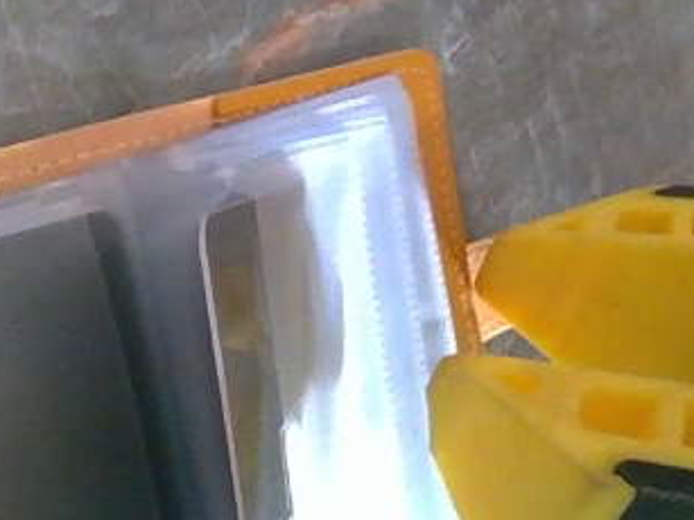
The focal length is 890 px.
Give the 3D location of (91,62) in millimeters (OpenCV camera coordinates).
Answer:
(-35, -27, 120)

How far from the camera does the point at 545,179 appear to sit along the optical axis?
0.22m

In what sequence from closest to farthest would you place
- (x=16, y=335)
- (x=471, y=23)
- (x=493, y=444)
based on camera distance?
(x=16, y=335)
(x=493, y=444)
(x=471, y=23)

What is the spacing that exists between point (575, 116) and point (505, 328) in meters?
0.07

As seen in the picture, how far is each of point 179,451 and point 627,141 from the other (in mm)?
178

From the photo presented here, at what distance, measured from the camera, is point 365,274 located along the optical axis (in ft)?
0.52

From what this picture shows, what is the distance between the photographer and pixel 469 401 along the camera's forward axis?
136 millimetres

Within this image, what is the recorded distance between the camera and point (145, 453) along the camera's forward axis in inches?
4.78

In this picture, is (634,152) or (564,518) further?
(634,152)

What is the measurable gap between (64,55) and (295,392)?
0.06 m

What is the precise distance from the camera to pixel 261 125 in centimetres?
14.3

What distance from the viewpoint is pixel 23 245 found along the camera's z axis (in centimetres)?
10.8

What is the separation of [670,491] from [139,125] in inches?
3.34

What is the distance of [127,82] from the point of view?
125 millimetres

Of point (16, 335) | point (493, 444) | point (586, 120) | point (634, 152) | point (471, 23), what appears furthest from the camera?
point (634, 152)

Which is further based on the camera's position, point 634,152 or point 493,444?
point 634,152

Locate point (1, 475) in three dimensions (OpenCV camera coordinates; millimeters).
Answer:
(-42, 26, 104)

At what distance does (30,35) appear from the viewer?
0.11 metres

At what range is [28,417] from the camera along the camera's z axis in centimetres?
10.7

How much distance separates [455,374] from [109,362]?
0.174 feet

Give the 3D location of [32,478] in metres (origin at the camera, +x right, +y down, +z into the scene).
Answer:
(-0.039, 0.027, 0.107)

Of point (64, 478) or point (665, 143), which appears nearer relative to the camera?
point (64, 478)
